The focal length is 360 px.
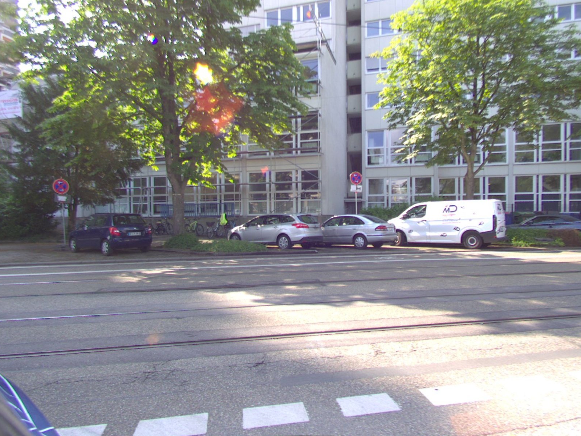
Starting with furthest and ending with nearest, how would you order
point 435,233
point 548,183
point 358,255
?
point 548,183
point 435,233
point 358,255

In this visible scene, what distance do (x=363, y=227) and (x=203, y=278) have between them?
7699mm

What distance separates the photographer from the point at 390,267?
8903 mm

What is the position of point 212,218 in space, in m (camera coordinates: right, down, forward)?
(-5.25, 0.01, 24.80)

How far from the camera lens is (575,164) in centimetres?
2547

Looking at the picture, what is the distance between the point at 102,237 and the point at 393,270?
9.88 meters

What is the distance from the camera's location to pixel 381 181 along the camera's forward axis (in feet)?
109

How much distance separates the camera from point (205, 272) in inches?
382

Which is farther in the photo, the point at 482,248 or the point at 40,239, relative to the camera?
the point at 40,239

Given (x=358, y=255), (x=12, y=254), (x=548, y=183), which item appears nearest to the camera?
(x=358, y=255)

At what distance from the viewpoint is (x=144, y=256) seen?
14129 mm

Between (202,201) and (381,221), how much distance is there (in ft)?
48.4

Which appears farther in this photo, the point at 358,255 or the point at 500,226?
the point at 500,226

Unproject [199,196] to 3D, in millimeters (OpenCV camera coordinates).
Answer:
(-6193, -1452, 25153)

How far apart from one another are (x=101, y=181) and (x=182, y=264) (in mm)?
8677

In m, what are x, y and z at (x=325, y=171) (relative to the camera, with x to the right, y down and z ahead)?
(2.20, -2.81, 22.42)

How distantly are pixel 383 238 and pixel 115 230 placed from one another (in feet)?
31.5

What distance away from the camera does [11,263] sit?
13486mm

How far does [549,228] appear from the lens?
15102mm

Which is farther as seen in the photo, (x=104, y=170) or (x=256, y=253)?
(x=104, y=170)

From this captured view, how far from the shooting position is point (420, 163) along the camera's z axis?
1068 inches

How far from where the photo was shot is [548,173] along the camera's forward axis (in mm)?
26014

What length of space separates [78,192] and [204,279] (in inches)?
505
